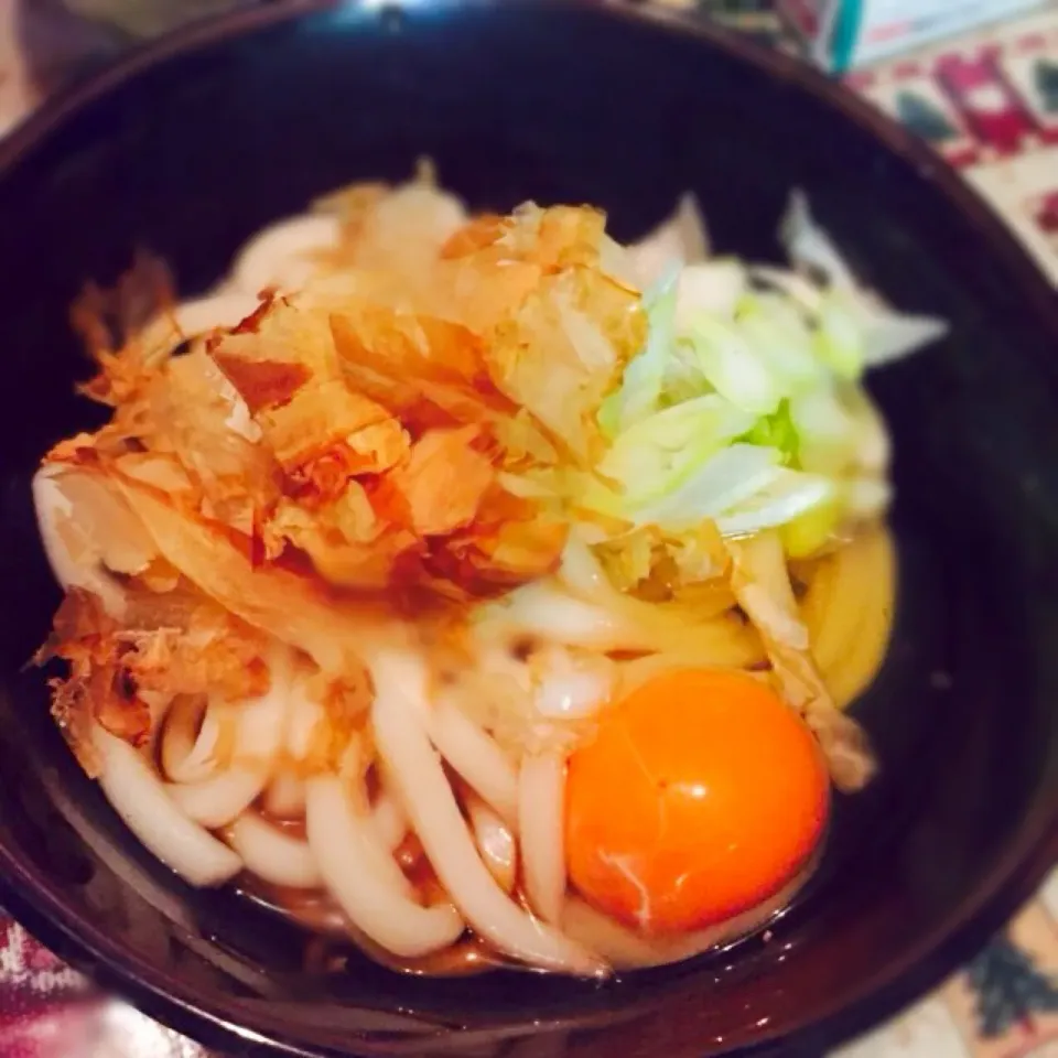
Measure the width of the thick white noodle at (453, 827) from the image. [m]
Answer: 0.007 m
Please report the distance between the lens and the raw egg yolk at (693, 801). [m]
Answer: 0.277 m
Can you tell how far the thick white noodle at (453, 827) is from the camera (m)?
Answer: 0.289 m
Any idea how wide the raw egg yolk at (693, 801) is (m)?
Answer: 0.039 m
